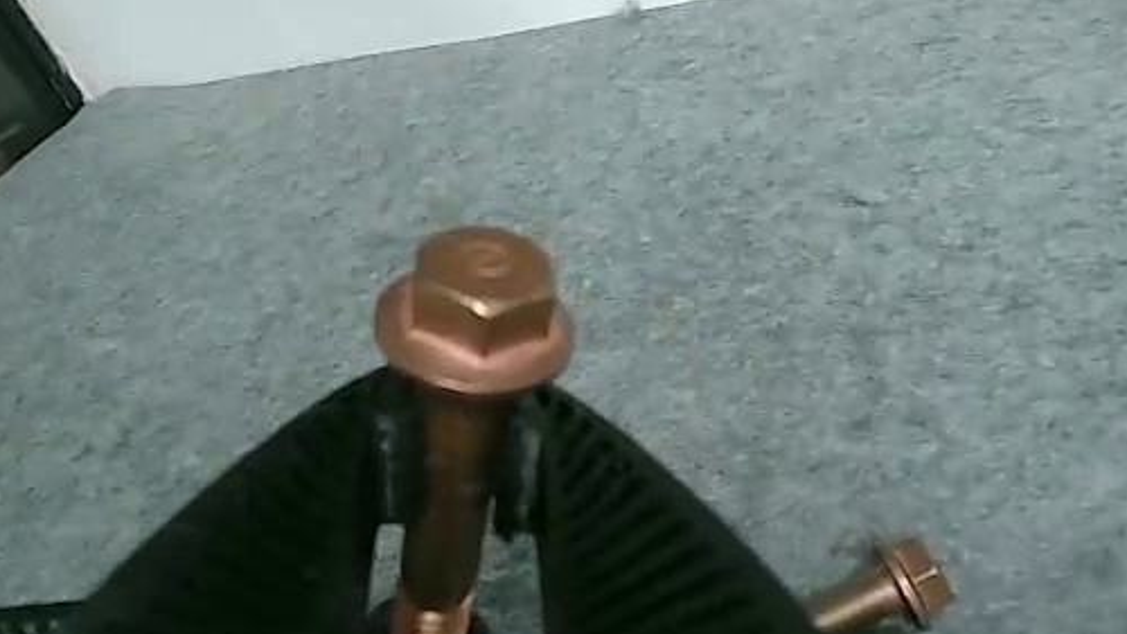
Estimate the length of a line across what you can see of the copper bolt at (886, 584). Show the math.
True size ≈ 2.3 cm
Edges: (831, 589), (948, 580)
Size in the image = √((948 - 831)² + (589 - 580)²) = 117 px
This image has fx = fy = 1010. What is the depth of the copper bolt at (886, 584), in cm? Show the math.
Depth = focal length · true size / size in the image = 1010 · 2.3 / 117 = 19.9 cm
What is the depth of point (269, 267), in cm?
44.6
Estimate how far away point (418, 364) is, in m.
0.100
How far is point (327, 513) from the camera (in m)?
0.094
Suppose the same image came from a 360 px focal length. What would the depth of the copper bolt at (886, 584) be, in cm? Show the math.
Depth = focal length · true size / size in the image = 360 · 2.3 / 117 = 7.1 cm
